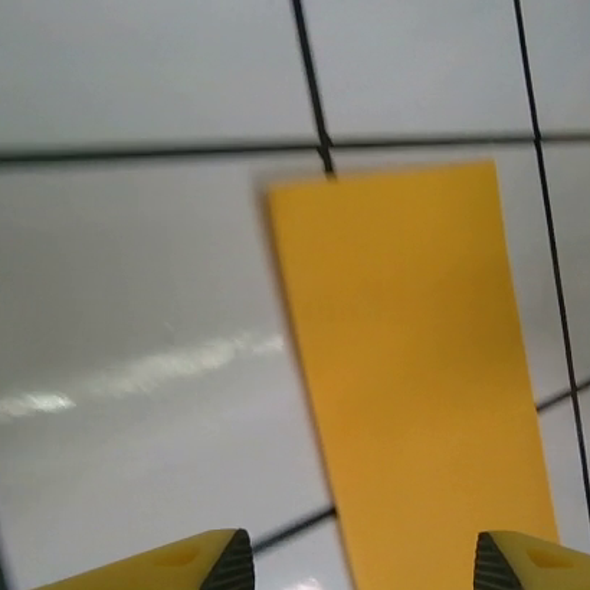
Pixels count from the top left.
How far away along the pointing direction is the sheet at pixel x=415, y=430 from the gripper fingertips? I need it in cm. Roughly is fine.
Close to 8 centimetres.
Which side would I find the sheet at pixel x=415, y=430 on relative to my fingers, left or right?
The sheet at pixel x=415, y=430? right.
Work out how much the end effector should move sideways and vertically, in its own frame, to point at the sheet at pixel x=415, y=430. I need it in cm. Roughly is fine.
Move the gripper 2 centimetres right and 3 centimetres down.
